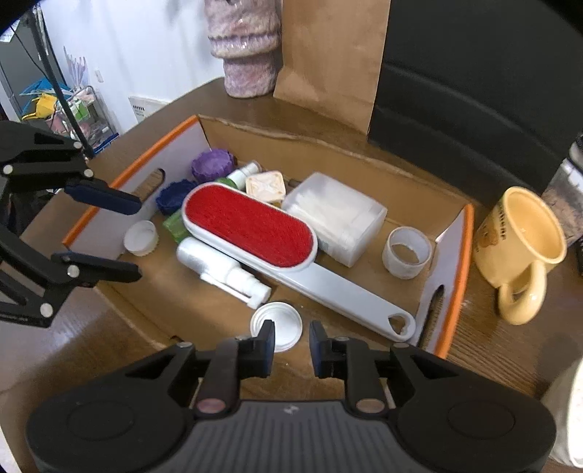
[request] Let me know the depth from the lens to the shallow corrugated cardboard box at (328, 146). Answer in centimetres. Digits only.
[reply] 25
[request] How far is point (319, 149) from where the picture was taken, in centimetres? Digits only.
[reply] 25
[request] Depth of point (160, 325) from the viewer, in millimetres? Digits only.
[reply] 229
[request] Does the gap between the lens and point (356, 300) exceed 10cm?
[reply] yes
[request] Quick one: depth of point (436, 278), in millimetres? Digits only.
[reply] 218
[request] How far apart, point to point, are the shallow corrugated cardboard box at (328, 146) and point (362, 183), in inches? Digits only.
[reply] 2
